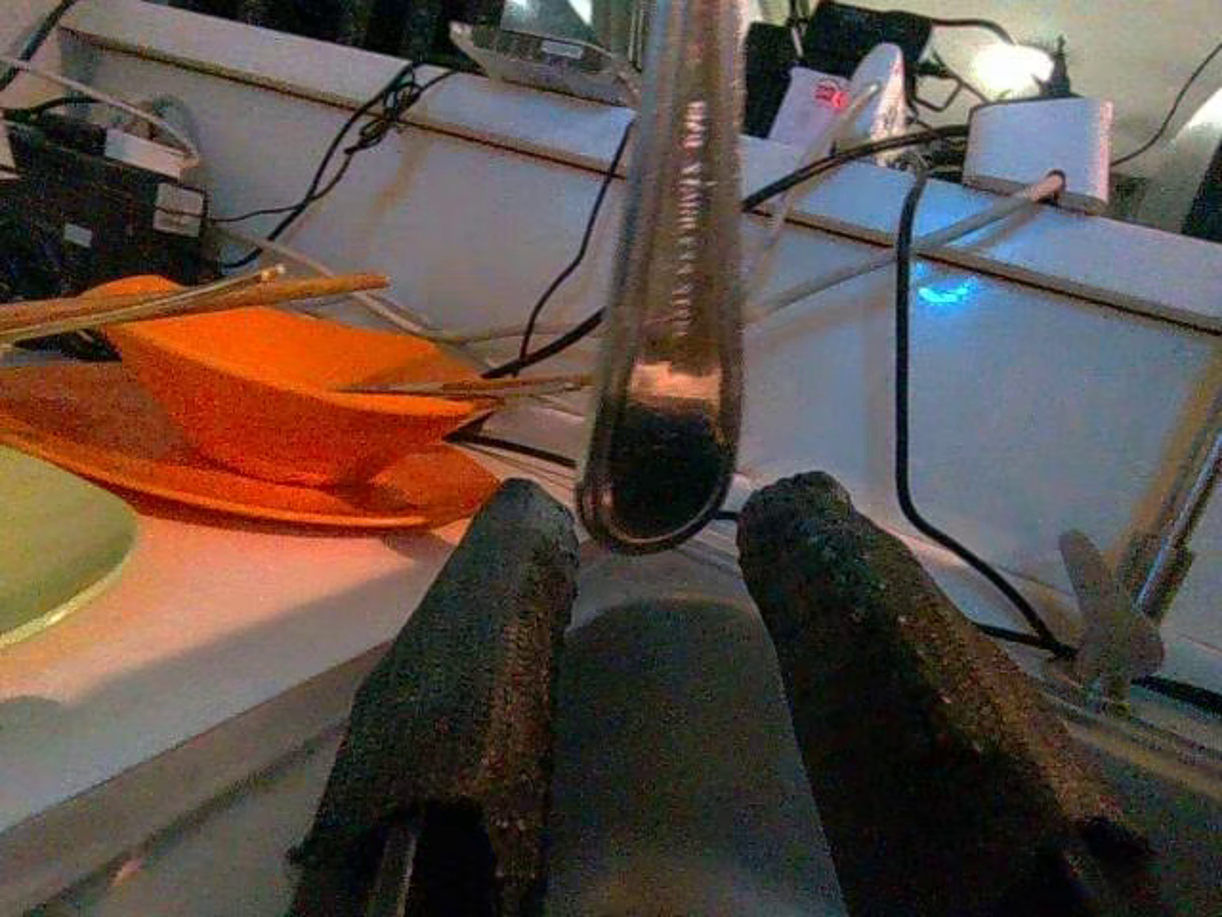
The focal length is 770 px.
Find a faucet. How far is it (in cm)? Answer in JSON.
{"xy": [669, 383], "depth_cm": 9.2}
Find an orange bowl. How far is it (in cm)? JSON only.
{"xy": [249, 381], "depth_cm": 27.9}
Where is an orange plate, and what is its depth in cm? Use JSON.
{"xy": [79, 415], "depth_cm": 32.6}
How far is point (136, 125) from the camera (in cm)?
62.6
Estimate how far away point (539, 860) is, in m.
0.060
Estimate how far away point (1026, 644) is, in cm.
41.7
